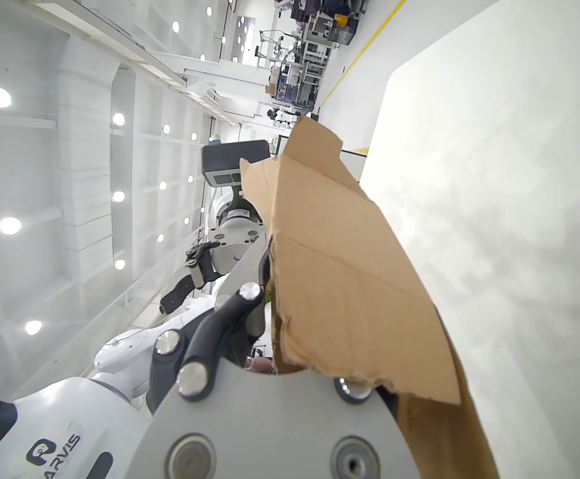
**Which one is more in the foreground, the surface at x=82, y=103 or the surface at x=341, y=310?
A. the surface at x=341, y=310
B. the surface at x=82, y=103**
A.

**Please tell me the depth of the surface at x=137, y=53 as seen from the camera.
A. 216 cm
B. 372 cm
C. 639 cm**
B.

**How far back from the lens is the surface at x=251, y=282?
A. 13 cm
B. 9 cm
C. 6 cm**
B.

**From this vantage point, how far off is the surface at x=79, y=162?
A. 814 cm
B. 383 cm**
B.

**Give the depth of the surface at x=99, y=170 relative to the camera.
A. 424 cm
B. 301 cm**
A.

